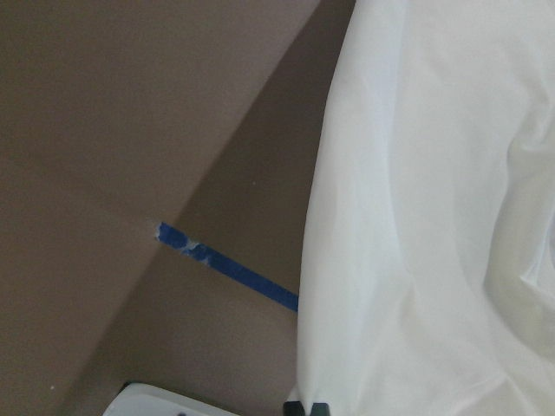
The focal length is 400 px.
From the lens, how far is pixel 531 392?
0.963 feet

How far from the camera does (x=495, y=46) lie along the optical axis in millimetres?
299

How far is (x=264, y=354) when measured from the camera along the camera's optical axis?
261mm

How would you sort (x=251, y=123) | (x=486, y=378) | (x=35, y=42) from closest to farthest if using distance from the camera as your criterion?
(x=35, y=42), (x=251, y=123), (x=486, y=378)

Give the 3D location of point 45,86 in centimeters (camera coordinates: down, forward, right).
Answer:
(-6.2, 20.2, -11.7)

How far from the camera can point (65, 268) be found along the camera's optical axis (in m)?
0.213

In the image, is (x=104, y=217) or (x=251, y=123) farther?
(x=251, y=123)

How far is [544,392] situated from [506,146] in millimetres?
186

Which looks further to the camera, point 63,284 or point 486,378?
point 486,378

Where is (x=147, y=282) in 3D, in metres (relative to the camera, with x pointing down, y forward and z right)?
(0.041, 0.230, -0.074)

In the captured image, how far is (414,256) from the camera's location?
0.281 meters

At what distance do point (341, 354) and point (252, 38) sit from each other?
0.186 m

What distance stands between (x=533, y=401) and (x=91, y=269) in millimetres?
316

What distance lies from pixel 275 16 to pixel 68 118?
0.437 feet

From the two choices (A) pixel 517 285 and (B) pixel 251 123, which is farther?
(A) pixel 517 285

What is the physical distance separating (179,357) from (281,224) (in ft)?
0.331

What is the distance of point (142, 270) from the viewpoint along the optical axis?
22.9 cm

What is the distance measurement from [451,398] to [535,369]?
0.251ft

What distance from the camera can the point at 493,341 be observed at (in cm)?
29.6

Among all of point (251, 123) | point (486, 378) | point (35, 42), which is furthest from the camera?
point (486, 378)

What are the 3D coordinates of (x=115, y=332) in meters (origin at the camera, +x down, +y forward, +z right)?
(0.068, 0.226, -0.091)

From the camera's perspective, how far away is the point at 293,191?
10.25 inches

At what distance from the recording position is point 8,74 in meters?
0.195
